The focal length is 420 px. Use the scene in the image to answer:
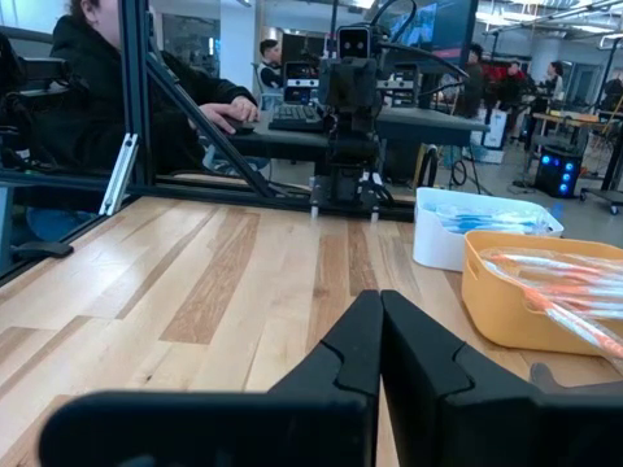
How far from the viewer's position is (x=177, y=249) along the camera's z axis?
572 mm

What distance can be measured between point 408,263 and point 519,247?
15.3 cm

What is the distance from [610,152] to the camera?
3.969m

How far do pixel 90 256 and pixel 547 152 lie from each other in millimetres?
4421

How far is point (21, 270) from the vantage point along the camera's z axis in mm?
490

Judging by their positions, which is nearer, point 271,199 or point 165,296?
point 165,296

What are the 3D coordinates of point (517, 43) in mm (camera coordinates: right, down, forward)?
(2074, -1918, 4074)

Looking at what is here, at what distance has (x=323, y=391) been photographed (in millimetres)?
58

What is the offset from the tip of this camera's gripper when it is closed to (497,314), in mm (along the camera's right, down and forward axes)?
(165, 61, 292)

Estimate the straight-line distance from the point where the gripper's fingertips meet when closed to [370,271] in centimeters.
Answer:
45.3

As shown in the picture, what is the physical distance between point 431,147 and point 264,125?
567mm

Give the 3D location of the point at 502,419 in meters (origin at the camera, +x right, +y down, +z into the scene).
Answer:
(0.019, 0.019, 0.040)

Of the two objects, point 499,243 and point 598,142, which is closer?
point 499,243

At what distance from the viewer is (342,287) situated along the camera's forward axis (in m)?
0.510

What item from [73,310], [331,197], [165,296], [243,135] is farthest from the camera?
[243,135]

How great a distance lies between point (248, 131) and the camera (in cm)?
113.8

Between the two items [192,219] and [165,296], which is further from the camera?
[192,219]

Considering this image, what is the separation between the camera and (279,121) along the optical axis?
3.986 feet

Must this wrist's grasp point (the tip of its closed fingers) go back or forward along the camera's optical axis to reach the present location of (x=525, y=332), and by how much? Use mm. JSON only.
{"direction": "forward", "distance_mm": 289}

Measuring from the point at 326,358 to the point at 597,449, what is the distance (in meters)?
0.041

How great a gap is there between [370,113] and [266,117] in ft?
2.353

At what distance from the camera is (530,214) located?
23.98 inches

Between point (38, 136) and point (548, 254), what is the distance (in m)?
0.844

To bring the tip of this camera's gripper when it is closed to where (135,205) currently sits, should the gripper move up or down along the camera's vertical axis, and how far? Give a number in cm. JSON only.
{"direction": "up", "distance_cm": 6.6}

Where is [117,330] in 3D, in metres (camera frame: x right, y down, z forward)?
(-0.178, 0.089, 0.399)

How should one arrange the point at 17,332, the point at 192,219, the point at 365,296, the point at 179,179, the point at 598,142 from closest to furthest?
the point at 365,296
the point at 17,332
the point at 192,219
the point at 179,179
the point at 598,142

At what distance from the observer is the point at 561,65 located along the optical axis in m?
3.933
